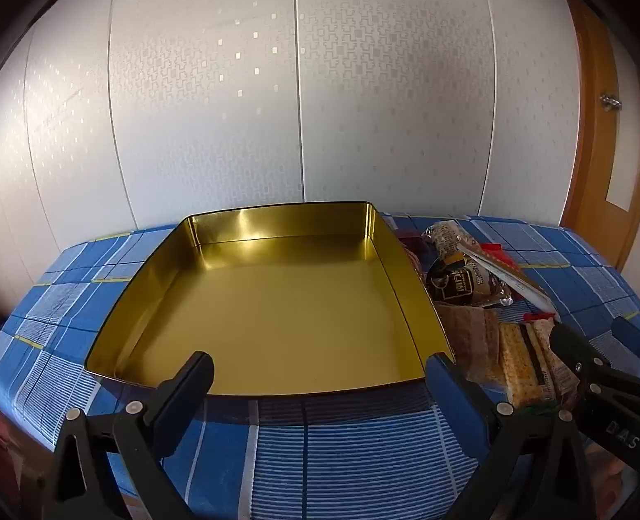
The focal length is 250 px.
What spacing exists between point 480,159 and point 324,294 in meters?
0.452

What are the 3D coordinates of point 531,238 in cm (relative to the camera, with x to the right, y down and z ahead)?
(43.0, -5.3, 37.9)

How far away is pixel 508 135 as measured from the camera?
39.1 cm

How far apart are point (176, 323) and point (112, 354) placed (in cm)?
8.0

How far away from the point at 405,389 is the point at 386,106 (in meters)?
0.437

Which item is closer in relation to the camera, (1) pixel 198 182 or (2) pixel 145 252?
(2) pixel 145 252

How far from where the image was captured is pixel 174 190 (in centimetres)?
43.8

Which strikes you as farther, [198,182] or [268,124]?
[198,182]

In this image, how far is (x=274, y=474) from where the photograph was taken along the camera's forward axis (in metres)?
0.115

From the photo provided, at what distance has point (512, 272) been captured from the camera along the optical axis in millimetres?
238

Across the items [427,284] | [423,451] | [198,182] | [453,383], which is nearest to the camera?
[453,383]

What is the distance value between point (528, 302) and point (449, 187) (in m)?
0.308

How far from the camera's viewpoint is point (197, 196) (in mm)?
450

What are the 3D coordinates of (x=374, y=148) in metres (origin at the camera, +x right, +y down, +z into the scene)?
(0.098, -0.205, 0.423)

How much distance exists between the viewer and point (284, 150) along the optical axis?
419mm

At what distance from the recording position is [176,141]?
385 millimetres

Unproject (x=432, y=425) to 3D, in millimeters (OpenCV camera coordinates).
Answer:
(82, 116, 139)

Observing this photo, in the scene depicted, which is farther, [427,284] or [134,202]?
[134,202]

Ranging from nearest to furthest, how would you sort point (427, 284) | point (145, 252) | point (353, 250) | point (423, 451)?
1. point (423, 451)
2. point (427, 284)
3. point (353, 250)
4. point (145, 252)

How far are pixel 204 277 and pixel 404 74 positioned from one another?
464 millimetres

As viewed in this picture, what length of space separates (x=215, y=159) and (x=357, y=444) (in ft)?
1.551

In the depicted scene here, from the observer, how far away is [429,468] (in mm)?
111

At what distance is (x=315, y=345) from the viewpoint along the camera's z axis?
210 mm
